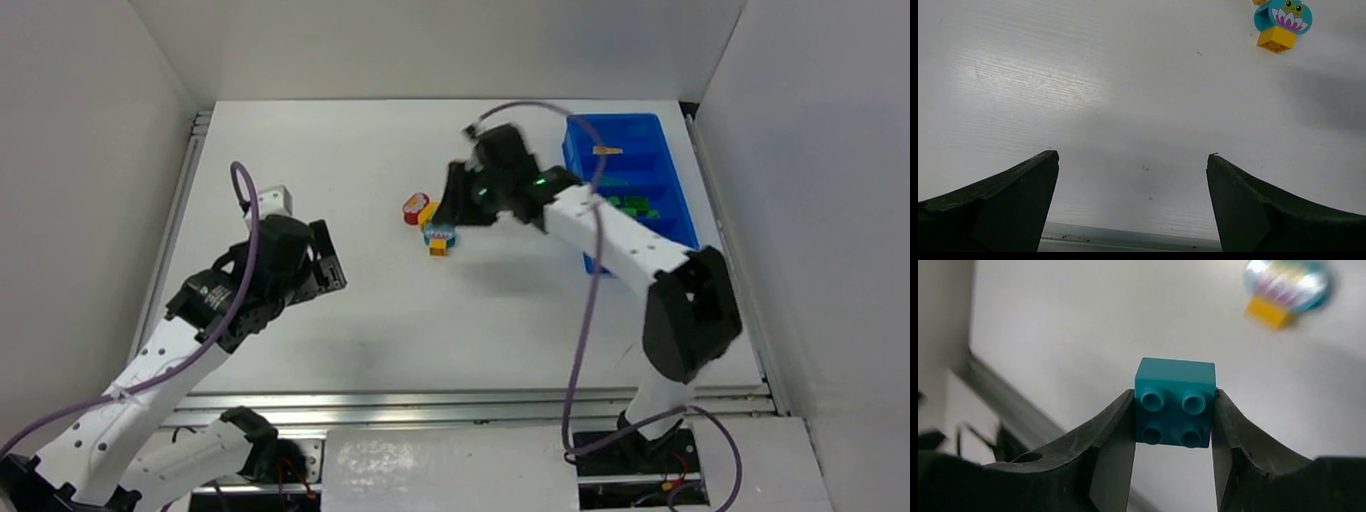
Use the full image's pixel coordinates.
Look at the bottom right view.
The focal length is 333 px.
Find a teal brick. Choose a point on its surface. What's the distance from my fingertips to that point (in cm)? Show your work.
Where the fingertips would meet: pixel (1173, 396), depth: about 14.9 cm
Teal brick: pixel (1175, 402), depth: about 13.2 cm
Ahead = object depth - fingertip depth = 13.2 - 14.9 = -1.7 cm
Right of the fingertips: about 0.1 cm
Down from the fingertips: about 0.1 cm
Straight-line distance = sqrt(ahead^2 + right^2 + down^2) = sqrt((-1.7)^2 + 0.1^2 + 0.1^2) = 1.7 cm
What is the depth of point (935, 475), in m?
0.034
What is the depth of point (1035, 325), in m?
0.467
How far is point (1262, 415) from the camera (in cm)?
30.6
